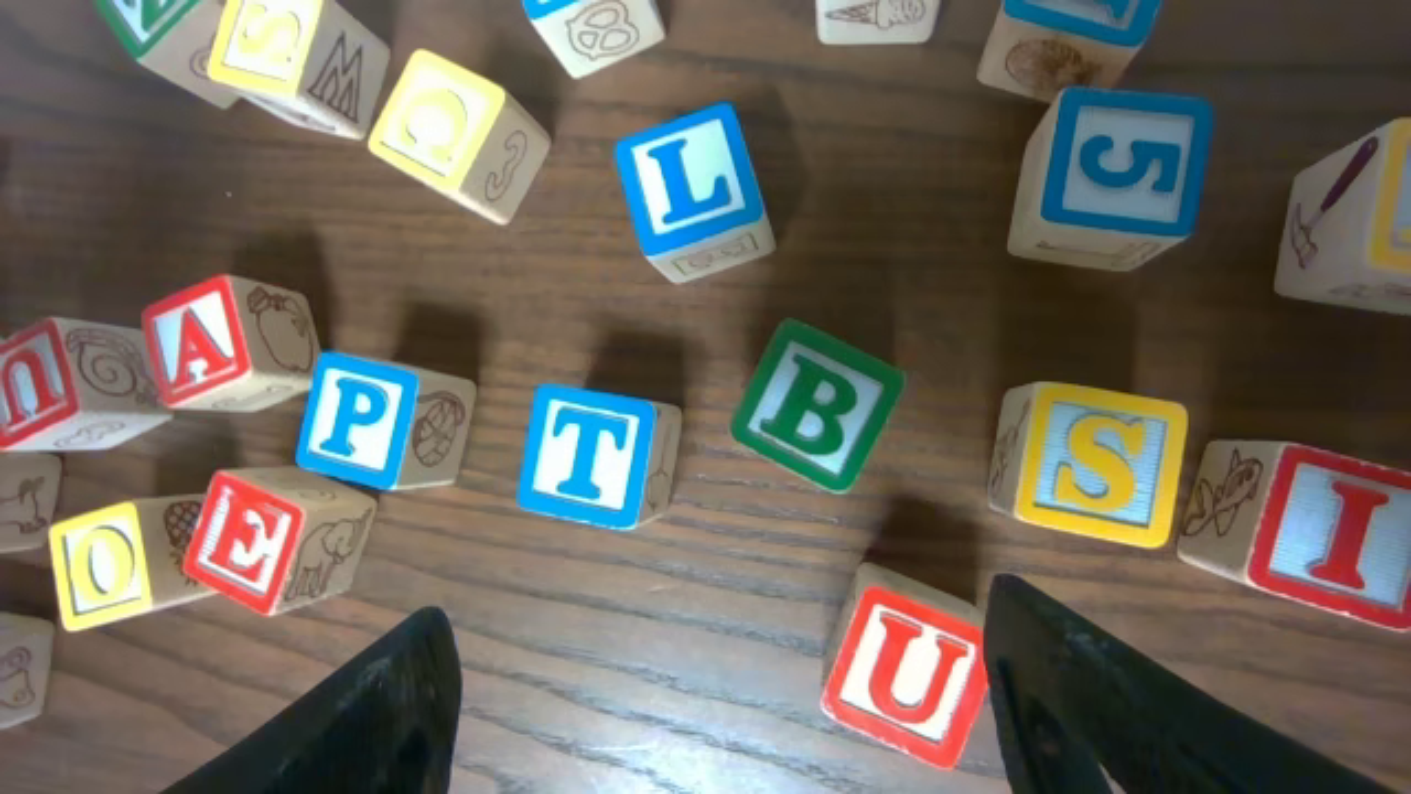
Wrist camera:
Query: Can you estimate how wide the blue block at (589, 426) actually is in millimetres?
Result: 30
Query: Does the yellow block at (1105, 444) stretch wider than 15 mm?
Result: yes
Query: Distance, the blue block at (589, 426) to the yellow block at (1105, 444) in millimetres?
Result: 111
